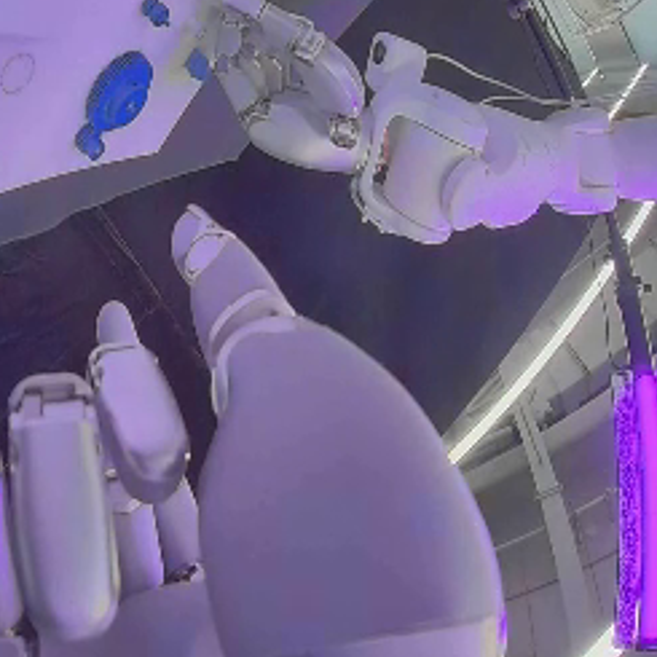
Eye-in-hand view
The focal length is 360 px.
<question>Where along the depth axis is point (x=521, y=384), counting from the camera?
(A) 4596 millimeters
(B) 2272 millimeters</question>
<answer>B</answer>
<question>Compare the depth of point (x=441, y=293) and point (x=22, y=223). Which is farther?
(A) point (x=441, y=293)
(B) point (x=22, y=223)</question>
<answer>A</answer>
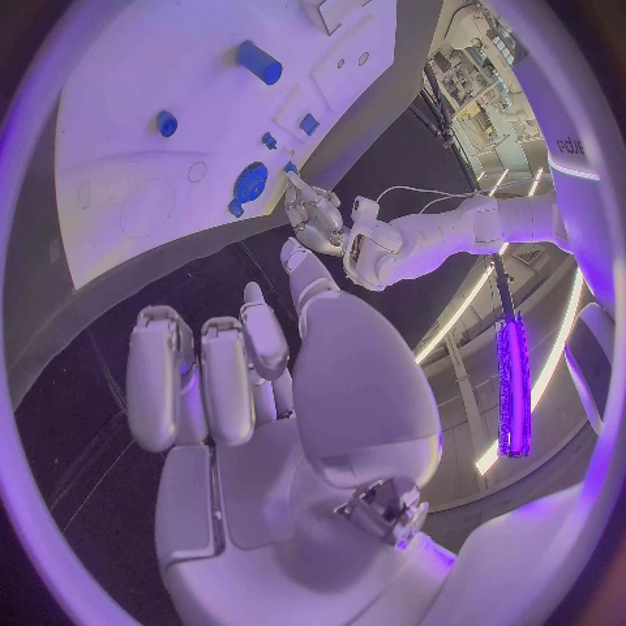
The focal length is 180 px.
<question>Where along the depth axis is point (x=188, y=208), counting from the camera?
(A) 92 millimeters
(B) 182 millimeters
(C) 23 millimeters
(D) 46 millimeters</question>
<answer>B</answer>
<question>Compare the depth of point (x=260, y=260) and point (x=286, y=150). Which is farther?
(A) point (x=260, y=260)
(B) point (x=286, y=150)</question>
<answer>A</answer>
